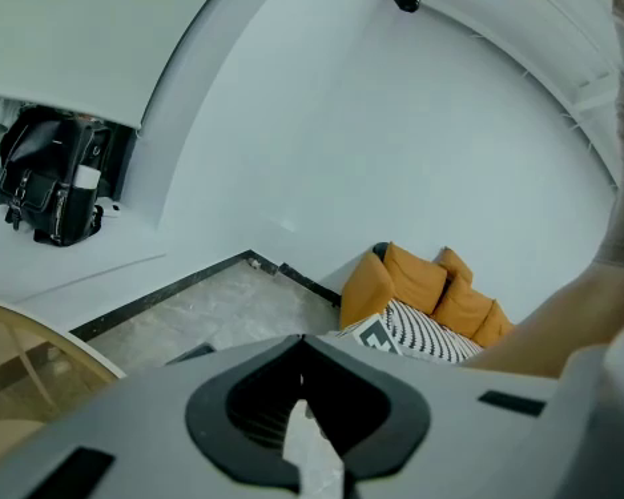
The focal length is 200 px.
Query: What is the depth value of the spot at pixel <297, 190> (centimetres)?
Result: about 143.6 cm
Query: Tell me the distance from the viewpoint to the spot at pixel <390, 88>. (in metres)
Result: about 1.167 m
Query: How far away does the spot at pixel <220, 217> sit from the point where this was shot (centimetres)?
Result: about 87.7 cm
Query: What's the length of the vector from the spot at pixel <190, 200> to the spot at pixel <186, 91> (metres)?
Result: about 0.359 m
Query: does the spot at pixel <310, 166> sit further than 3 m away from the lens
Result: no
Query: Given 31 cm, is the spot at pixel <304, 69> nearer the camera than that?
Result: no
